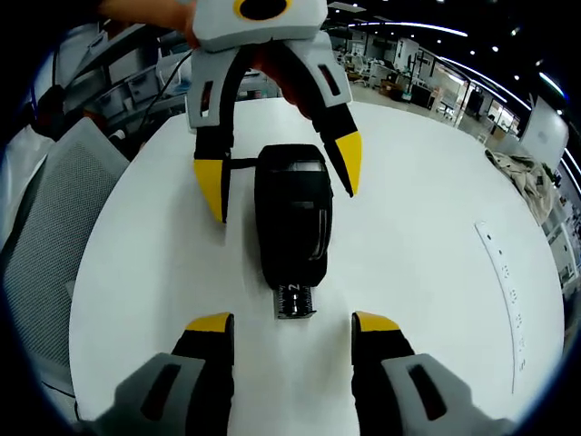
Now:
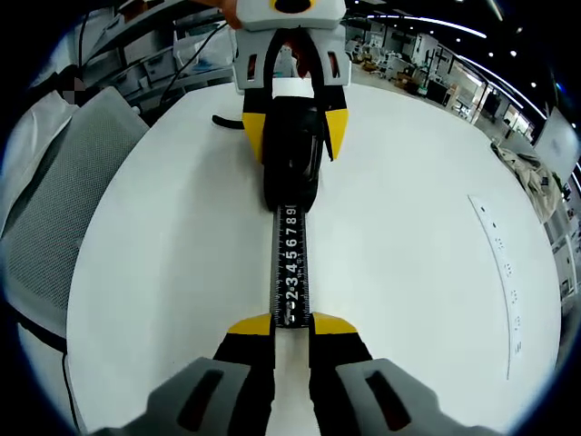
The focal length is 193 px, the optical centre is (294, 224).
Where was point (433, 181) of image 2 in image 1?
[436, 211]
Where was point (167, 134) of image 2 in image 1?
[146, 172]
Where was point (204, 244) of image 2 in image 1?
hidden
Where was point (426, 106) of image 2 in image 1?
[416, 118]
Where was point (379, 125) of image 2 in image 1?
[374, 149]
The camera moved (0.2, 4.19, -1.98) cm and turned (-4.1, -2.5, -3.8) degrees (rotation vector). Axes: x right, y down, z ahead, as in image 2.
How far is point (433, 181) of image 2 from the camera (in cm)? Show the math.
Same point in image 1: (436, 211)
Lens distortion: too large to triangulate
Depth ≈ 21.1 cm
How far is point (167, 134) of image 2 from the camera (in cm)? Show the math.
Same point in image 1: (146, 172)
Lens distortion: too large to triangulate
Depth ≈ 26.2 cm
